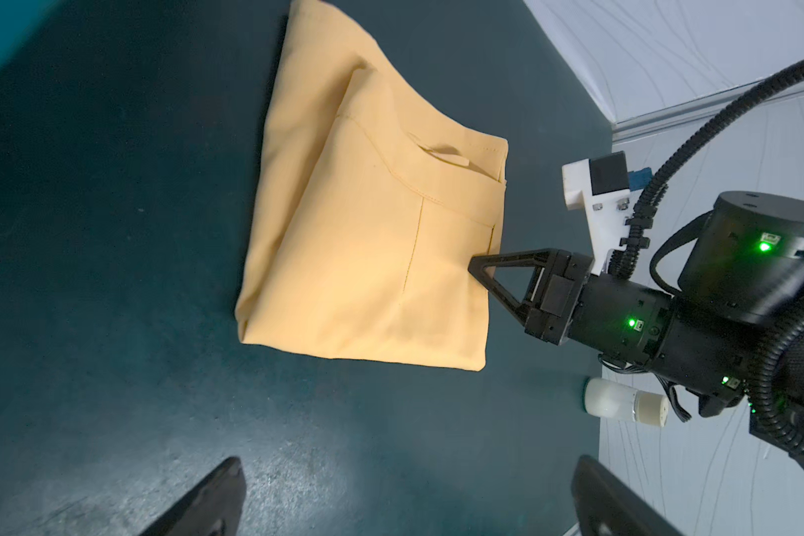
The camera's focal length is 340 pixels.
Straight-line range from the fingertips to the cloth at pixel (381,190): 20 centimeters.
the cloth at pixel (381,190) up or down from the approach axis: Up.
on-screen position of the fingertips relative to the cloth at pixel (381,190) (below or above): Below.
